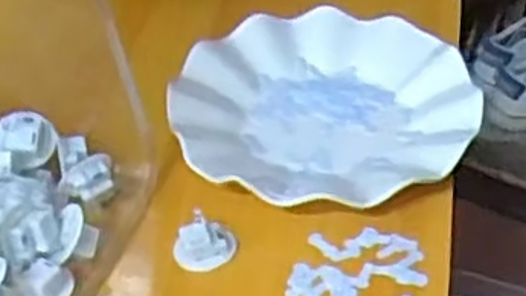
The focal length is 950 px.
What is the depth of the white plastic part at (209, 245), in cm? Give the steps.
Edges: (178, 227), (232, 260)
True size ~ 3.4 cm
Size in the image = sqrt((232 - 178)**2 + (260 - 227)**2) = 63 px
Distance from the camera = focal length * true size / size in the image = 950 * 3.4 / 63 = 51.3 cm
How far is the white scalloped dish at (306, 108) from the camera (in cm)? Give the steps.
Edges: (166, 104), (483, 112)
True size ~ 19.6 cm
Size in the image = sqrt((483 - 166)**2 + (112 - 104)**2) = 317 px
Distance from the camera = focal length * true size / size in the image = 950 * 19.6 / 317 = 58.7 cm
